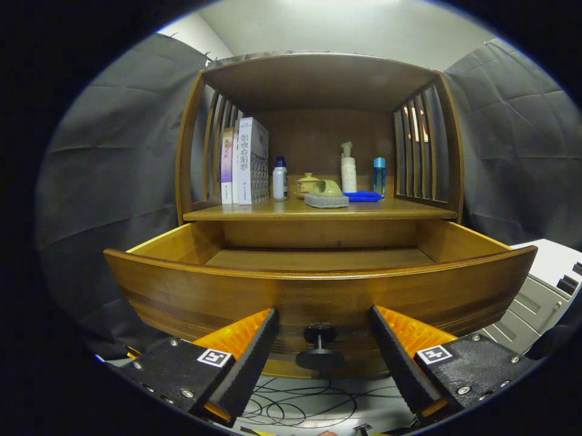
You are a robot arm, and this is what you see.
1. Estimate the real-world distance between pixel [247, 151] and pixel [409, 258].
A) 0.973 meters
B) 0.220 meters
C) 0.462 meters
C) 0.462 meters
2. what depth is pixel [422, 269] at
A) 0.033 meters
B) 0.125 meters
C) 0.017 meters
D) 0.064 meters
B) 0.125 meters
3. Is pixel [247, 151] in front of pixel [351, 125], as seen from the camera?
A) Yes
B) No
A) Yes
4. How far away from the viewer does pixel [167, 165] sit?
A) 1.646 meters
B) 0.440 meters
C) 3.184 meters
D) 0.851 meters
D) 0.851 meters
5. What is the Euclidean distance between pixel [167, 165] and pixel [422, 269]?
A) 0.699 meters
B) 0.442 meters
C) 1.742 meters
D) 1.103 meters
D) 1.103 meters
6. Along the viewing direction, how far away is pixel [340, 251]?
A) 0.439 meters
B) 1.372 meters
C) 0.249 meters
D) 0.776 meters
A) 0.439 meters
